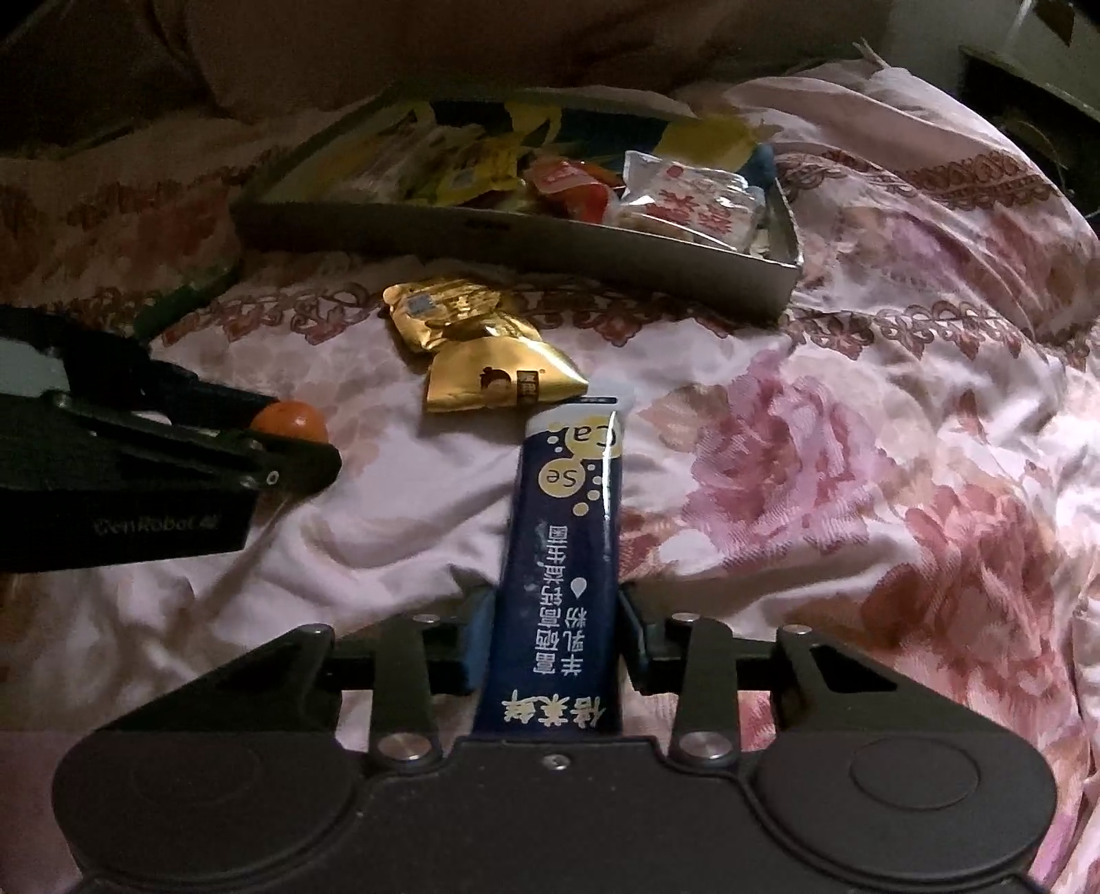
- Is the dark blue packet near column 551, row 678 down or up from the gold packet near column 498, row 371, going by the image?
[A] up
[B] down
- [B]
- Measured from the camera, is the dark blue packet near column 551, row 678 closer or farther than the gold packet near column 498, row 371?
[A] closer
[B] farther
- [A]
